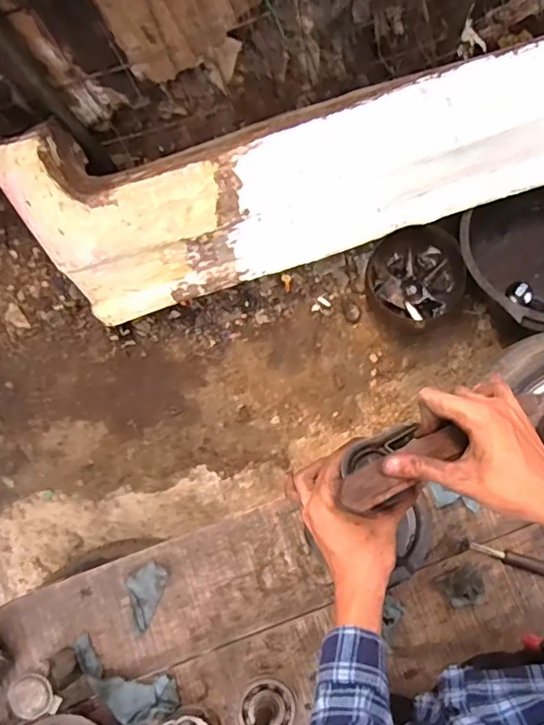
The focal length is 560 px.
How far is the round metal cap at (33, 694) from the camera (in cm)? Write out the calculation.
Opposite edges: (10, 710), (52, 685)
Actual span ≈ 5.9 cm
Span in the image = sqrt((52 - 10)^2 + (710 - 685)^2) = 49 px
Depth = focal length * actual span / span in the image = 560 * 5.9 / 49 = 67.4 cm
